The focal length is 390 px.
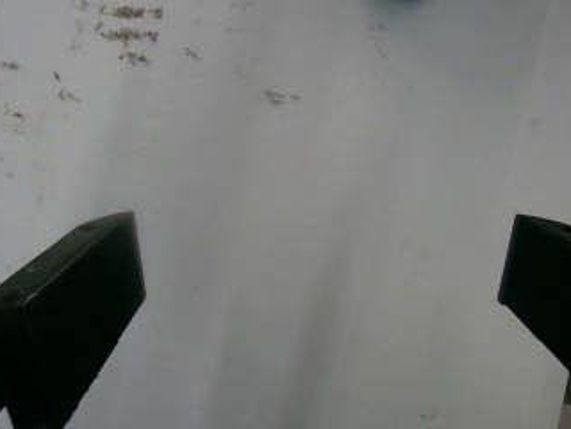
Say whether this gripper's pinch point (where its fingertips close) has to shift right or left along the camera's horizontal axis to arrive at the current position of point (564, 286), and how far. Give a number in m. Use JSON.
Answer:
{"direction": "right", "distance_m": 0.047}

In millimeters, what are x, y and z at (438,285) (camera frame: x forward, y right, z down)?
(182, 72, 33)

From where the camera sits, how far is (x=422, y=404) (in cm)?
18.1

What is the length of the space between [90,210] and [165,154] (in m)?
0.04

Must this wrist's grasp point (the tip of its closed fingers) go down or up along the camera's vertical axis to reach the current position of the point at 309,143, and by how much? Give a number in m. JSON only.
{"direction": "up", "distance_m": 0.041}

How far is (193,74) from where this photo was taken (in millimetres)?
182

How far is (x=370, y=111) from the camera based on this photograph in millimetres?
183

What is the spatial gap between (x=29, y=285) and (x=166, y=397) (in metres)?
0.14

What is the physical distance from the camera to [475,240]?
183 millimetres

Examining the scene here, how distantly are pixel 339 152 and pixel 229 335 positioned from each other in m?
0.10

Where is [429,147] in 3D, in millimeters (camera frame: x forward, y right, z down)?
(183, 68, -32)

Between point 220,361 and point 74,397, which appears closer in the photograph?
point 74,397

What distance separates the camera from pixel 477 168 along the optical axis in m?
0.18

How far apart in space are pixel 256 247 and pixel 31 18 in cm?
15.2

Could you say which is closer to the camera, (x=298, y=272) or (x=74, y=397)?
(x=74, y=397)

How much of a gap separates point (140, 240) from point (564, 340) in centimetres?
16.1

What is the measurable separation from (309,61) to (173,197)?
9.0 centimetres

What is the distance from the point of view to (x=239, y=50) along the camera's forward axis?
0.18m

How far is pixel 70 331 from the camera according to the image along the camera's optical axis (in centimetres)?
6.8

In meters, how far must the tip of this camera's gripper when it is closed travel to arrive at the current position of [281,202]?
0.07

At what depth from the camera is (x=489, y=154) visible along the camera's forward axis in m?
0.18

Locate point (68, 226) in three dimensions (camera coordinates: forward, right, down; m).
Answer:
(0.179, -0.101, 0.005)

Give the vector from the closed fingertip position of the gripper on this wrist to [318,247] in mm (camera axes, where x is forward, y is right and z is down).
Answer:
(68, 7, 8)

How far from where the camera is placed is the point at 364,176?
0.598ft
